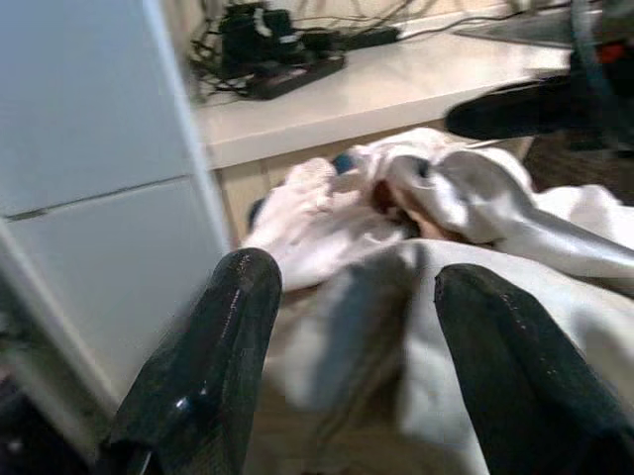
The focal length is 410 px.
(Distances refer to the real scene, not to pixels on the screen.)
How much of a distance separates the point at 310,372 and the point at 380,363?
34 millimetres

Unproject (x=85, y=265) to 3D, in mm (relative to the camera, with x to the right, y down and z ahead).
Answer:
(-173, 21, 297)

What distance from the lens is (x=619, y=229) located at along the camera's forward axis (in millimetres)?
229

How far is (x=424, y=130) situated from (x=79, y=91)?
33.2cm

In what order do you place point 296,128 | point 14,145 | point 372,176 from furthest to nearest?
point 296,128 → point 372,176 → point 14,145

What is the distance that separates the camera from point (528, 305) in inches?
2.96

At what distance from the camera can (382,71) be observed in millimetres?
830

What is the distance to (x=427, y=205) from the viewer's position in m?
0.256

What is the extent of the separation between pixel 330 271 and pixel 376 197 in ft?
0.207

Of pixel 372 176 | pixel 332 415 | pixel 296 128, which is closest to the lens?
pixel 332 415

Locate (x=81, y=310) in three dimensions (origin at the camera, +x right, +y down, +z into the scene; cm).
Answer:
(-18.7, 5.7, 31.4)

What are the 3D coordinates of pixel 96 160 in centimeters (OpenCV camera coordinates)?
(-14.5, -5.0, 26.1)

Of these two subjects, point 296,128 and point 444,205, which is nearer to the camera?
point 444,205

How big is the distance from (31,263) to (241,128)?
0.430 metres

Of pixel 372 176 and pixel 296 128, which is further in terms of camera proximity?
pixel 296 128

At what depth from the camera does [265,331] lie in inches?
3.64

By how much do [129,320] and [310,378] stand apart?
0.215m

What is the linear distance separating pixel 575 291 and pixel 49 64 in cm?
29.3

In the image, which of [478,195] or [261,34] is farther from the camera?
[261,34]

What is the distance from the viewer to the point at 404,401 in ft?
0.439

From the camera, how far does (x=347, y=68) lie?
85.7cm

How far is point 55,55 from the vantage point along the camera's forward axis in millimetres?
225

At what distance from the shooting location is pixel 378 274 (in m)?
0.178
